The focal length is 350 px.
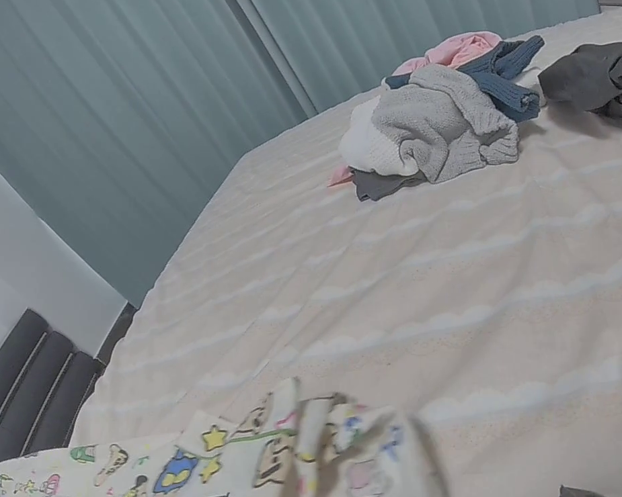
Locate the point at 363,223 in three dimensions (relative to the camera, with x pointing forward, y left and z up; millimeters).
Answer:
(439, -65, 32)

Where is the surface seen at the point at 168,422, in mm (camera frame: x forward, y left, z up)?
(349, 165, -182)

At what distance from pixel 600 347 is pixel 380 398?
0.495 feet

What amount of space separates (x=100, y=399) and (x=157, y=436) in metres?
0.260

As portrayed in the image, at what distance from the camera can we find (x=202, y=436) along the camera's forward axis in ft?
0.955

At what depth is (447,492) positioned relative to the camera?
0.147 meters

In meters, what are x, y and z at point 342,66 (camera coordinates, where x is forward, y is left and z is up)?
(1.410, -0.106, 0.759)

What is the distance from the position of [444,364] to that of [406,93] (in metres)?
0.380

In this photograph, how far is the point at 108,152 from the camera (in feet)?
5.640

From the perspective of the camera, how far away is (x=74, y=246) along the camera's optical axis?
1.976 metres

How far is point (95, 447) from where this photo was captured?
39.8cm

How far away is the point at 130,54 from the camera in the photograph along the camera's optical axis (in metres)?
1.452

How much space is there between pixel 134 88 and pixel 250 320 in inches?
62.76

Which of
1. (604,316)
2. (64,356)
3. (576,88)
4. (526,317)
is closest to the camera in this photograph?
(604,316)

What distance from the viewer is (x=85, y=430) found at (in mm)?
468

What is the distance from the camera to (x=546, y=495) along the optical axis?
0.379ft

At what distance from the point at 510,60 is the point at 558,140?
142mm

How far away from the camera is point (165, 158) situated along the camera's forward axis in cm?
174.1

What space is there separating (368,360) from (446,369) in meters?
0.067

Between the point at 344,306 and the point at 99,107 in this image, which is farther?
the point at 99,107

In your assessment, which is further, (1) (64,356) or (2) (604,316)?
(1) (64,356)

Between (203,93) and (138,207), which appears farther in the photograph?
(138,207)

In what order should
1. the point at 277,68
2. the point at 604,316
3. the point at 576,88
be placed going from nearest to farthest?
the point at 604,316
the point at 576,88
the point at 277,68
